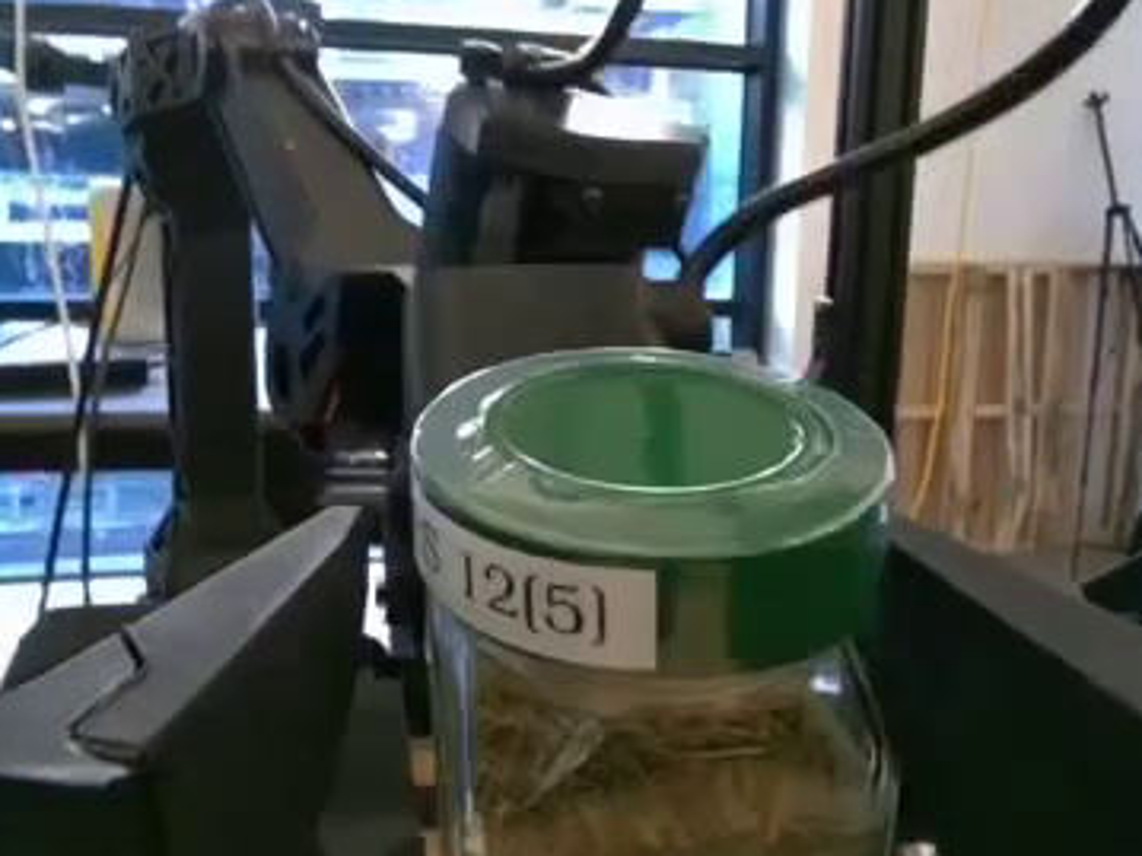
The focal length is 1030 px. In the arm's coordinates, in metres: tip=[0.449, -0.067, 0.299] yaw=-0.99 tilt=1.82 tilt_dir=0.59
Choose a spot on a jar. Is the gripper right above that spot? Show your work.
Jar: at (583, 513)
Where the gripper would land: (607, 555)
Error right in the picture: about -0.005 m
Error up in the picture: about -0.018 m (measured parallel to the ground, though from here the point appears above the landing spot)
Picture right, in the arm's axes = (cos(yaw), sin(yaw)) = (cos(-0.99), sin(-0.99)) = (0.549, -0.836)
Picture up, in the arm's axes = (-sin(yaw), cos(yaw)) = (0.836, 0.549)
Move = error right * picture right + error up * picture up = -0.005 * (0.549, -0.836) + (-0.018) * (0.836, 0.549) = (-0.018, -0.006) m
Goal = tip + move = (0.449, -0.067) + (-0.018, -0.006) = (0.431, -0.073) m
Distance to move = sqrt((-0.018)^2 + (-0.006)^2) = 0.019 m
Lined up (within 0.02 m)? 0.019 < 0.02, so yes
